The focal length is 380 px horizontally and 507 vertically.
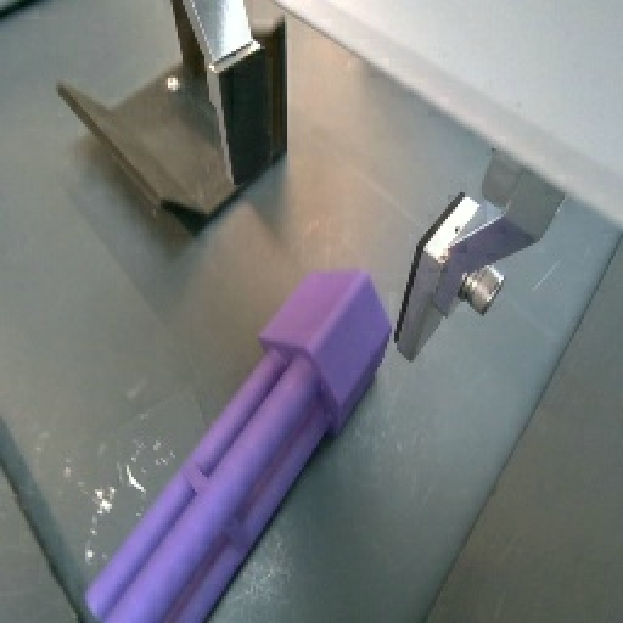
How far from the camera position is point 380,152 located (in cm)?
29.0

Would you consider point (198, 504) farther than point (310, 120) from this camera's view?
No

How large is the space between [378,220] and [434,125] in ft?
0.31

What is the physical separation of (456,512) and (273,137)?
21.6cm

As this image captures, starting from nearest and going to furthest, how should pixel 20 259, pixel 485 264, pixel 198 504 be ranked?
pixel 485 264
pixel 198 504
pixel 20 259

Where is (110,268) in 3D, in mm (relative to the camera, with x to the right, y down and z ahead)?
(-124, -20, 241)

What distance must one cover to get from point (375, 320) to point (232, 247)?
0.376ft

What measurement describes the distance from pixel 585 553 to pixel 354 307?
0.11 m

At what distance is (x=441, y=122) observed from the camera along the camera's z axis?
306 millimetres

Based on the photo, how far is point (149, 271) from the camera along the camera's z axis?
0.24 metres

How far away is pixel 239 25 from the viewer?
140 millimetres

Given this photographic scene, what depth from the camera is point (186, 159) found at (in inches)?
10.73

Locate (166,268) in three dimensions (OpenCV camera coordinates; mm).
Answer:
(-88, -20, 241)

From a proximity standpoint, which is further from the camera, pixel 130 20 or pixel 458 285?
pixel 130 20

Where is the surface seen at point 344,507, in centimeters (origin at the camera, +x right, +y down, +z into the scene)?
(2.0, 7.2, 18.5)

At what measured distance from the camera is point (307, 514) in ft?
0.60

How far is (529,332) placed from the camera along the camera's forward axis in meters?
0.23

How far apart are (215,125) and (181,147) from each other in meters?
0.03

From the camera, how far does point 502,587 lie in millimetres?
151

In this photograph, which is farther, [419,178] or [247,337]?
[419,178]

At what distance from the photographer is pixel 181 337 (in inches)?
8.74

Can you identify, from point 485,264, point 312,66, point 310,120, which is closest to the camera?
point 485,264

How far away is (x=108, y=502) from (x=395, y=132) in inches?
10.62
